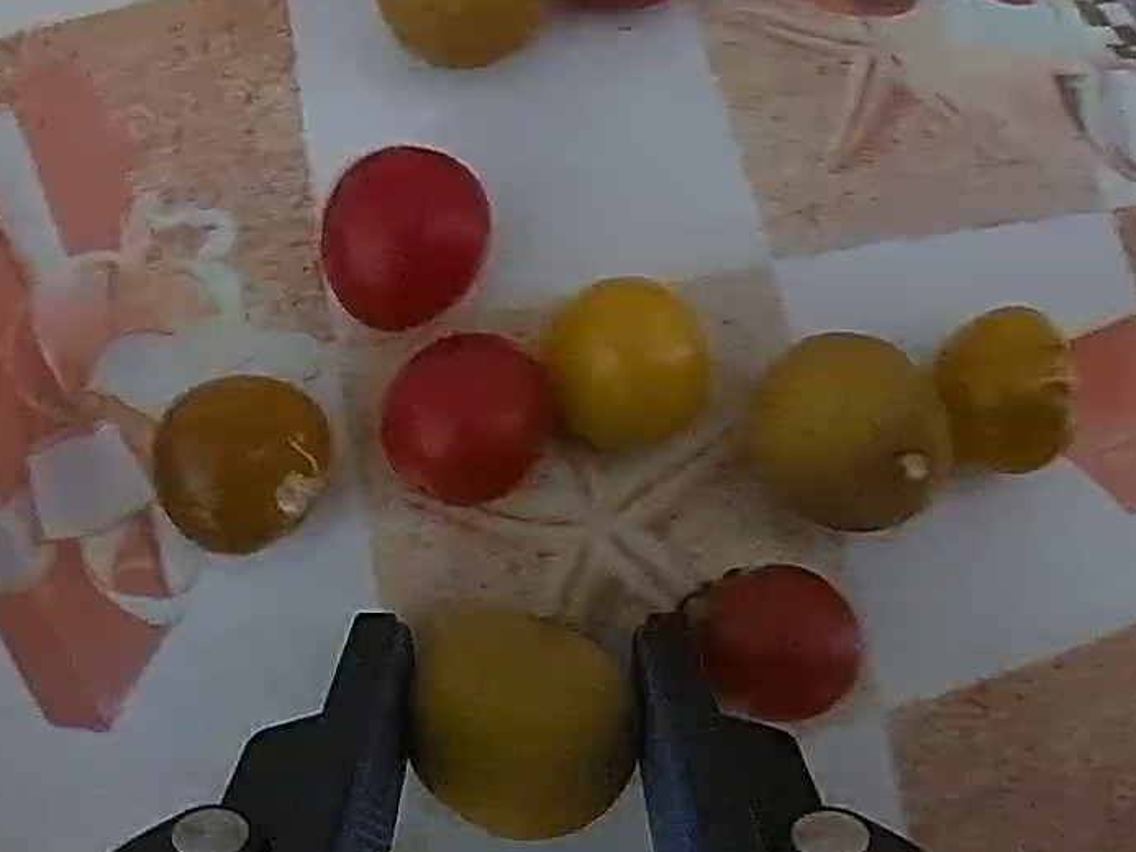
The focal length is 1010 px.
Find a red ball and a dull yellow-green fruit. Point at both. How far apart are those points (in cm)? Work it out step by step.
Red ball: pixel (472, 407), depth ~ 12.1 cm
Dull yellow-green fruit: pixel (517, 702), depth ~ 10.9 cm
Difference in the image plane ~ 3.3 cm
Depth difference = 12.1 - 10.9 = 1.2 cm
Straight-line distance = sqrt(difference in the image plane**2 + depth difference**2) = sqrt(3.3**2 + 1.2**2) = 3.5 cm
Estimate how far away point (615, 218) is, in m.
0.15
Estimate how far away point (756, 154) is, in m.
0.15
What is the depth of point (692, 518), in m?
0.14
